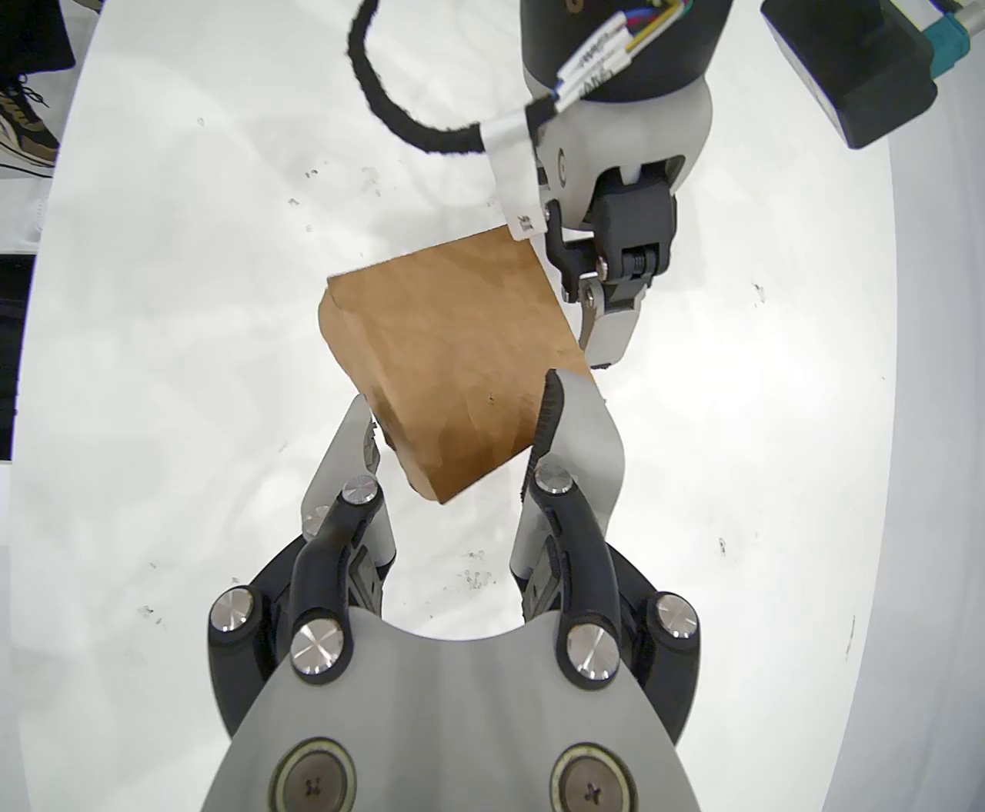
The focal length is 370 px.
1. Hey, how wide's the closed carton at (446, 337)? Tell me briefly.
Best guess: 7.8 cm.
2. Estimate depth: the closed carton at (446, 337). Tell me briefly.
It's 12.1 cm away.
